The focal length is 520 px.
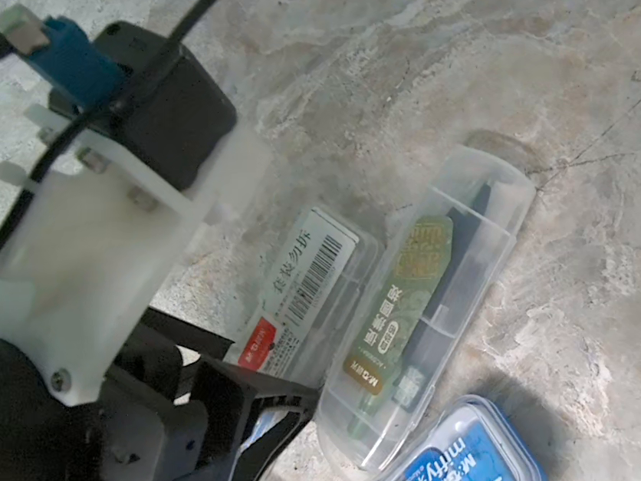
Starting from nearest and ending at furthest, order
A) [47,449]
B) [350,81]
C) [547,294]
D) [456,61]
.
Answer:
[47,449] → [547,294] → [456,61] → [350,81]

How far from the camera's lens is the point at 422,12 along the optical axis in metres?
0.257

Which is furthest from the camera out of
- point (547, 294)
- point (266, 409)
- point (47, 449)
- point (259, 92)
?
point (259, 92)

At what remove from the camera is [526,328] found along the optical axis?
7.52 inches

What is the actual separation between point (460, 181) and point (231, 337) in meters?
0.137

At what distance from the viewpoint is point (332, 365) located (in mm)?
239

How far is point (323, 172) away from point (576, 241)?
129 millimetres

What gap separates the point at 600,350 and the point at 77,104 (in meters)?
0.179

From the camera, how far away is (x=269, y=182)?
11.37 inches

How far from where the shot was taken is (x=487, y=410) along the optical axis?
0.592 ft

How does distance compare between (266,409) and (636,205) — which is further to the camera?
(266,409)

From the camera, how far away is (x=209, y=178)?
0.590ft

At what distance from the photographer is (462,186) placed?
213mm

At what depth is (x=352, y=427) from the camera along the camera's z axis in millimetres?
223

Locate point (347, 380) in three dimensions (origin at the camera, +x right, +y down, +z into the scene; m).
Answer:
(0.012, 0.057, 0.229)

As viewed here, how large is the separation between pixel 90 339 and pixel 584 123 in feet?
0.597

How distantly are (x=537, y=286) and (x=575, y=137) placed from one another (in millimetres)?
59

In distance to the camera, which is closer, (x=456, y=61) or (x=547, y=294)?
(x=547, y=294)

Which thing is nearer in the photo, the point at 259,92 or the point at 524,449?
the point at 524,449

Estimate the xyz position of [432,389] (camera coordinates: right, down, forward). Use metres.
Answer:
(0.045, 0.057, 0.207)

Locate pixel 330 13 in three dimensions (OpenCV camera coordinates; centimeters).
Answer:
(0.9, -10.6, 29.1)

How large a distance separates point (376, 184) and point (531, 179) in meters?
0.075

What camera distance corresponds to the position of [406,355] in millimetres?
213
